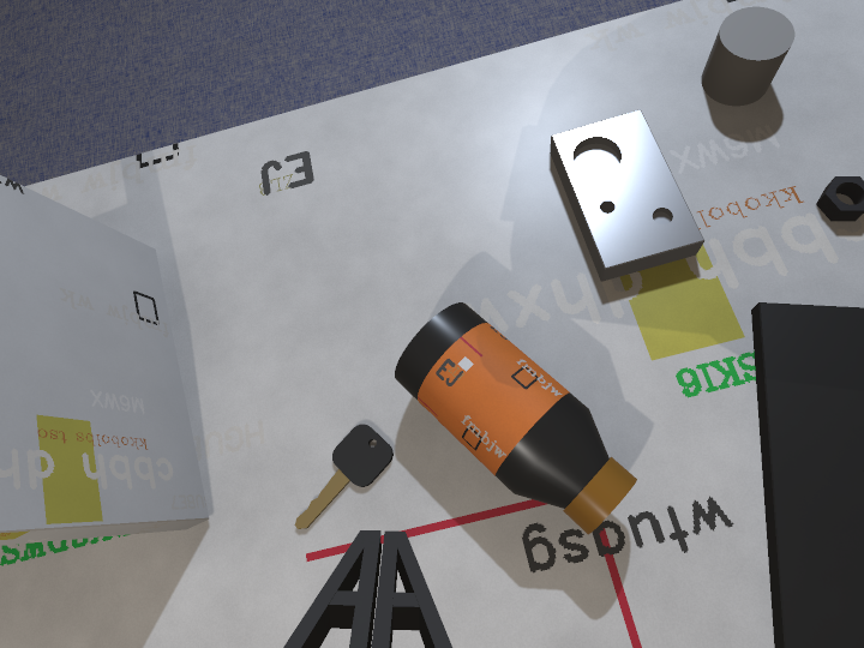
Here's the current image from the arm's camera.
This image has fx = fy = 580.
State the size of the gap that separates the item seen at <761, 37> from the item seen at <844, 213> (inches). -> 2.4
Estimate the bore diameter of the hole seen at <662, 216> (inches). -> 0.4
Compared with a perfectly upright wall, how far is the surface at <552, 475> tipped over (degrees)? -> 51
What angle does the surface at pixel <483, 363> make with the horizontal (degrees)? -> 12
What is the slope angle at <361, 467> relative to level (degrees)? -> 0
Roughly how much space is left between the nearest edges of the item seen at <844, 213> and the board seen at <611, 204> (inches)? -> 2.6
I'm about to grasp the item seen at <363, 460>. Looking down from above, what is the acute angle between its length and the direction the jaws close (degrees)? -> 49
